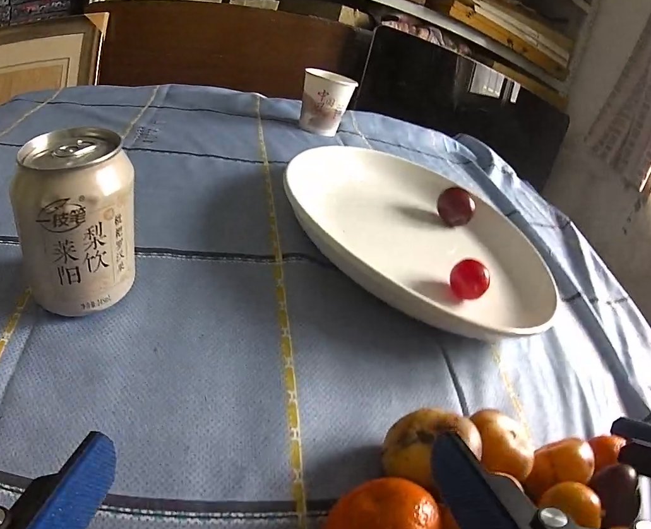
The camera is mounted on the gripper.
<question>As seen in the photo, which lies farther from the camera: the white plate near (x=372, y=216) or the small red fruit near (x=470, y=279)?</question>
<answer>Between the white plate near (x=372, y=216) and the small red fruit near (x=470, y=279), the greater distance from the camera belongs to the white plate.</answer>
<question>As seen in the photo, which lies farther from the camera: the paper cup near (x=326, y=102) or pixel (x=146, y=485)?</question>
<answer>Between the paper cup near (x=326, y=102) and pixel (x=146, y=485), the greater distance from the camera belongs to the paper cup near (x=326, y=102).</answer>
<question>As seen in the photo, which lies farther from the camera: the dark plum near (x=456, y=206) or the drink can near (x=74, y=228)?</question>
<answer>Between the dark plum near (x=456, y=206) and the drink can near (x=74, y=228), the greater distance from the camera belongs to the dark plum.</answer>
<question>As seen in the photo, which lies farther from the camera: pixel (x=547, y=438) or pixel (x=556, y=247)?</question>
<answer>Between pixel (x=547, y=438) and pixel (x=556, y=247), the greater distance from the camera belongs to pixel (x=556, y=247).</answer>
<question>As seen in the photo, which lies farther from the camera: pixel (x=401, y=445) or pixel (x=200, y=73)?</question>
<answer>Between pixel (x=401, y=445) and pixel (x=200, y=73), the greater distance from the camera belongs to pixel (x=200, y=73).</answer>
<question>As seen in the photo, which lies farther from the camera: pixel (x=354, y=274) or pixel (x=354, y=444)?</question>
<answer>Between pixel (x=354, y=274) and pixel (x=354, y=444), the greater distance from the camera belongs to pixel (x=354, y=274).</answer>
